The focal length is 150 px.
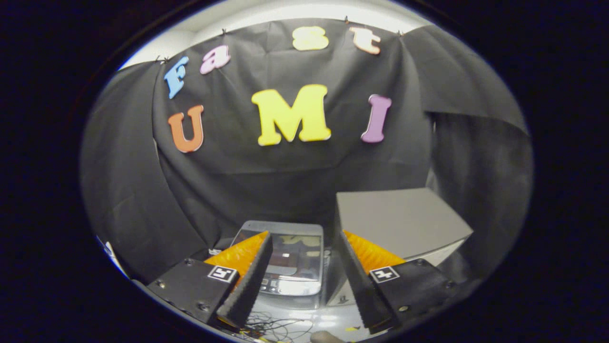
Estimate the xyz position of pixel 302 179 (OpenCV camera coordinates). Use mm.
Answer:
(-33, 37, 832)

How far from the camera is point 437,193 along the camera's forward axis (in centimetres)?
61.4

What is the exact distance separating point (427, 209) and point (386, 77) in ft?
2.501

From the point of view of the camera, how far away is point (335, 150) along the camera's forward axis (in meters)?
0.763

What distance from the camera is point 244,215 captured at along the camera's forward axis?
95.4cm

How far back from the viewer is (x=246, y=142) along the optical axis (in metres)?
0.730

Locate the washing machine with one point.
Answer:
(293,267)

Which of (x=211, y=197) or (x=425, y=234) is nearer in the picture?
(x=425, y=234)

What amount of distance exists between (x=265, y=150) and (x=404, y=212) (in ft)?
2.220

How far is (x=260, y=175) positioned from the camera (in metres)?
0.810

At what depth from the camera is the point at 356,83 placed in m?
0.612

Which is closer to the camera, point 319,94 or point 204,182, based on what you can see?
point 319,94

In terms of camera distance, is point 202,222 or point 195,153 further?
point 202,222

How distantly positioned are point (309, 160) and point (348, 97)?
1.370 ft

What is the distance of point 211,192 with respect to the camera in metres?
0.864

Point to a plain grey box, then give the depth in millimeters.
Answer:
[399, 224], 315 millimeters

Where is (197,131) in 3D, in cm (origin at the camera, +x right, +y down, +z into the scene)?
(-65.4, -28.1, 69.1)

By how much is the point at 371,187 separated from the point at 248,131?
0.777 metres

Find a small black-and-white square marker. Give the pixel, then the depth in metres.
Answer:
(222, 273), 0.061 metres

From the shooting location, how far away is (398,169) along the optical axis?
0.781 meters

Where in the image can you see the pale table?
(304, 312)
